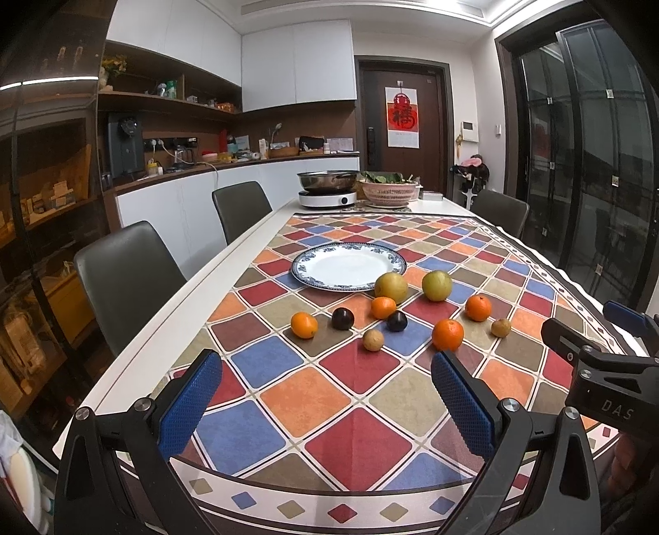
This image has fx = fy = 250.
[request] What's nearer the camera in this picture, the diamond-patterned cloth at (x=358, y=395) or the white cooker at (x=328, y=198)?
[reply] The diamond-patterned cloth.
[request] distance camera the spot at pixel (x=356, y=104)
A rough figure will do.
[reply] 191 cm.
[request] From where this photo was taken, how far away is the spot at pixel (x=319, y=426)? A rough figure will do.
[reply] 20 cm.
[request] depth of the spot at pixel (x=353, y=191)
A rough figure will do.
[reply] 103 cm.
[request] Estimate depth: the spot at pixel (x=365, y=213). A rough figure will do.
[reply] 91 cm.
